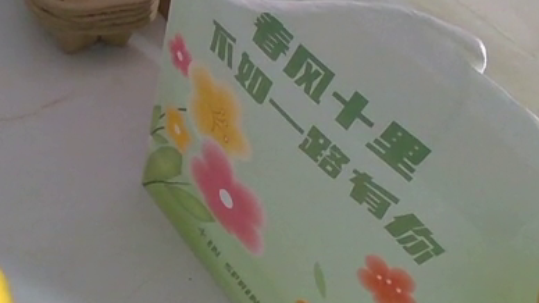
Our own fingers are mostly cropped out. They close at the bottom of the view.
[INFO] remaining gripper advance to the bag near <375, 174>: 10.3 cm
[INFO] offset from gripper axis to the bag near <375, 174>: right: 4.0 cm, down: 4.7 cm
